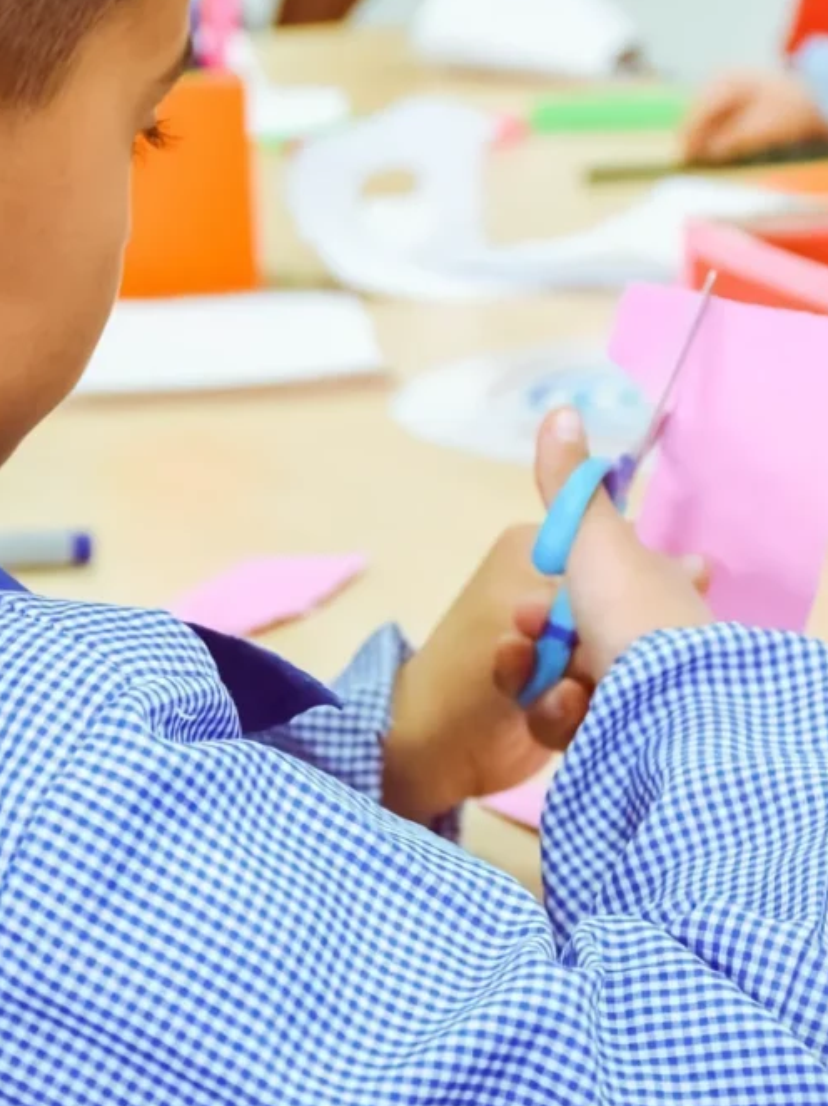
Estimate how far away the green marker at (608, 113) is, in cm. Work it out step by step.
Edges: (528, 114), (688, 109)
True size parallel to the image plane ≈ 16.1 cm
Size in the image = √((688 - 528)² + (114 - 109)²) = 160 px
Focal length ≈ 1970 px
Depth = focal length × true size / size in the image = 1970 × 16.1 / 160 = 198.2 cm
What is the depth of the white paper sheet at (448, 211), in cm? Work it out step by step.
Edges: (285, 199), (774, 199)
True size parallel to the image plane ≈ 35.0 cm
Size in the image = 774 - 285 = 489 px
Depth = focal length × true size / size in the image = 1970 × 35.0 / 489 = 141.0 cm
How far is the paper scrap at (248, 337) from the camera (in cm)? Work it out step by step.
Edges: (84, 370), (381, 349)
True size parallel to the image plane ≈ 18.0 cm
Size in the image = √((381 - 84)² + (370 - 349)²) = 298 px
Depth = focal length × true size / size in the image = 1970 × 18.0 / 298 = 119.0 cm
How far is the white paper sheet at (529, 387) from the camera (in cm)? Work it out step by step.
Edges: (393, 418), (647, 395)
True size parallel to the image plane ≈ 13.7 cm
Size in the image = √((647 - 393)² + (418 - 395)²) = 255 px
Depth = focal length × true size / size in the image = 1970 × 13.7 / 255 = 105.8 cm
